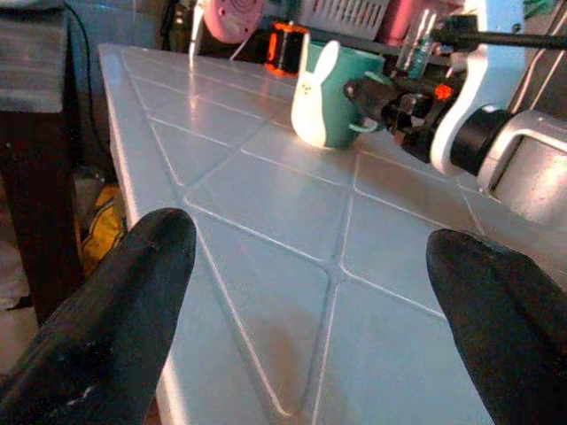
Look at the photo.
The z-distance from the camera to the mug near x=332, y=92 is 33 centimeters.
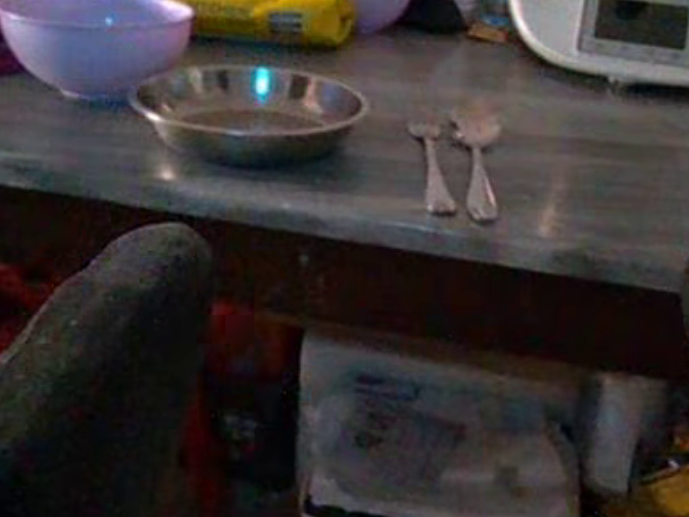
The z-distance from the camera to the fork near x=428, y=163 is 47 centimeters.
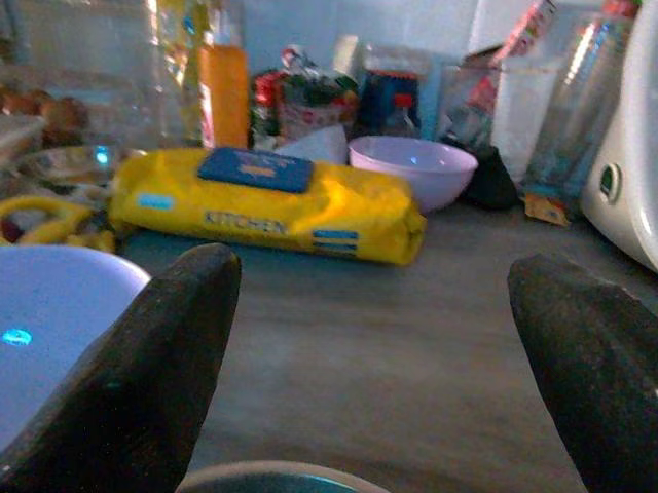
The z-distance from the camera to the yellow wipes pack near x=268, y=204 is 32 centimeters.
